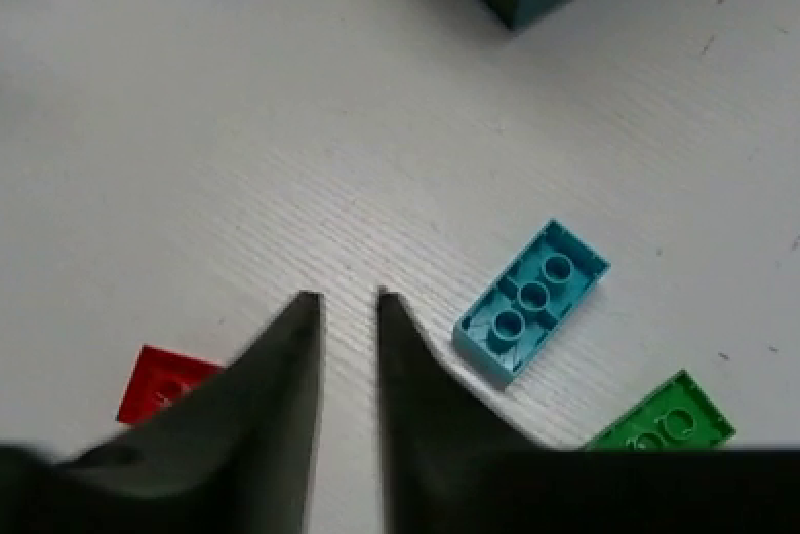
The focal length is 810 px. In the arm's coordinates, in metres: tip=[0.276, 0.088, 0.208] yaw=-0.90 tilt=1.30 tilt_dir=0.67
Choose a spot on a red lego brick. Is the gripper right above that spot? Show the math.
Red lego brick: at (165, 374)
Spot straight below the gripper: (369, 451)
Offset right in the picture ≈ -0.081 m
Offset up in the picture ≈ 0.026 m
Picture right, in the arm's axes = (cos(yaw), sin(yaw)) = (cos(-0.90), sin(-0.90)) = (0.622, -0.783)
Picture up, in the arm's axes = (-sin(yaw), cos(yaw)) = (0.783, 0.622)
Move = offset right * picture right + offset up * picture up = -0.081 * (0.622, -0.783) + 0.026 * (0.783, 0.622) = (-0.030, 0.080) m
Goal = tip + move = (0.276, 0.088) + (-0.030, 0.080) = (0.246, 0.168) m
Distance to move = sqrt((-0.030)^2 + 0.080^2) = 0.085 m
Lined up (within 0.02 m)? 0.085 >= 0.02, so no
